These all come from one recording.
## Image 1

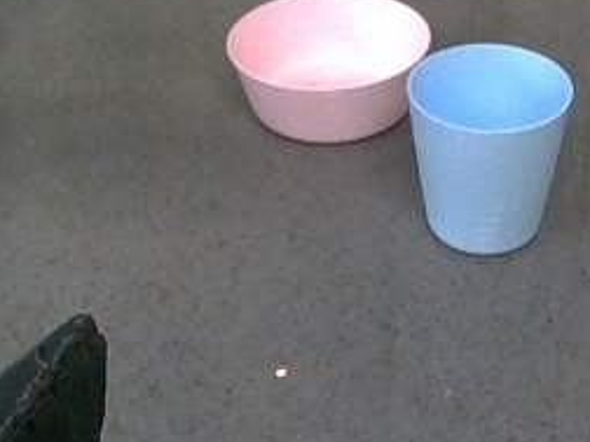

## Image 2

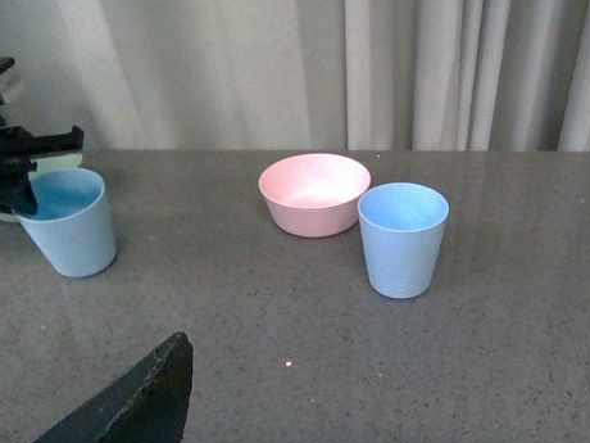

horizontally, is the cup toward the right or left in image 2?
right
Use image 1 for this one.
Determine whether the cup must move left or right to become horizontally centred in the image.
left
